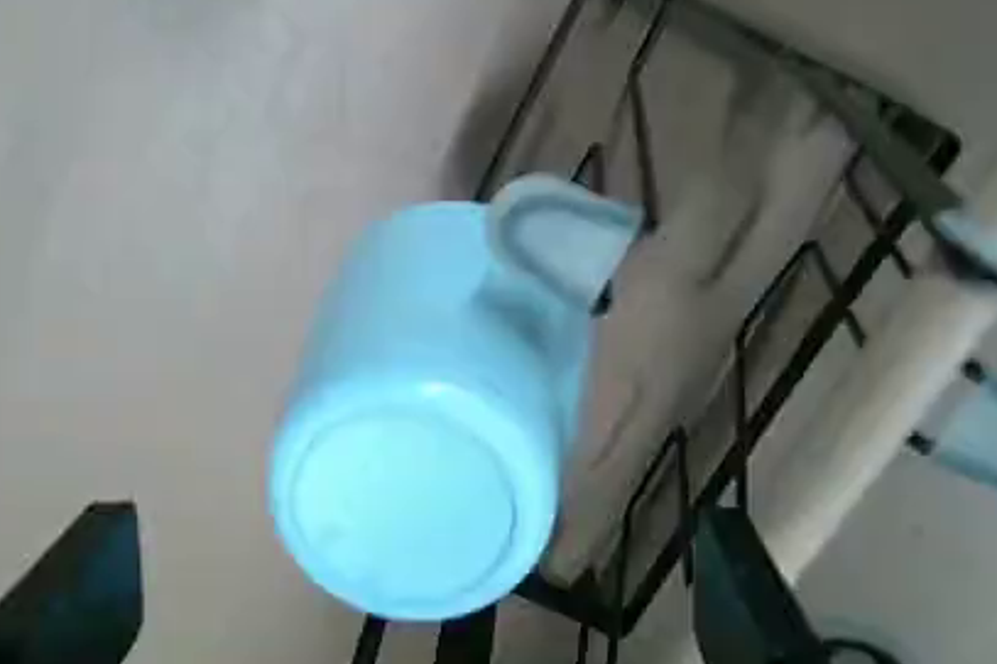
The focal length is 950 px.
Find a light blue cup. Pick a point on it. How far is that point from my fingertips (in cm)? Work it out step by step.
Where the fingertips would meet: at (424, 523), depth ~ 15.6 cm
Light blue cup: at (425, 439), depth ~ 17.6 cm
Ahead = object depth - fingertip depth = 17.6 - 15.6 = 2.0 cm
Right of the fingertips ~ -0.1 cm
Down from the fingertips ~ -0.9 cm
Distance = sqrt(ahead**2 + right**2 + down**2) = sqrt(2.0**2 + (-0.1)**2 + (-0.9)**2) = 2.2 cm
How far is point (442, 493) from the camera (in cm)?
17.9
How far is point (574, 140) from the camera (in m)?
0.322
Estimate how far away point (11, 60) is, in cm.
32.7
